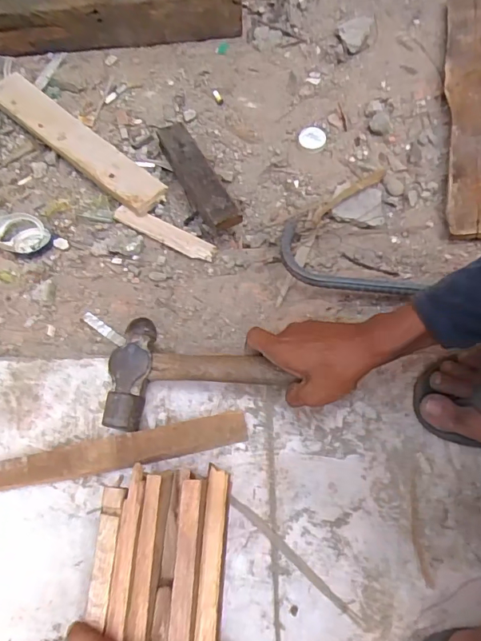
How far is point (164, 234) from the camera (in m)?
0.627
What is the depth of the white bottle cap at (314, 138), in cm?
69.0
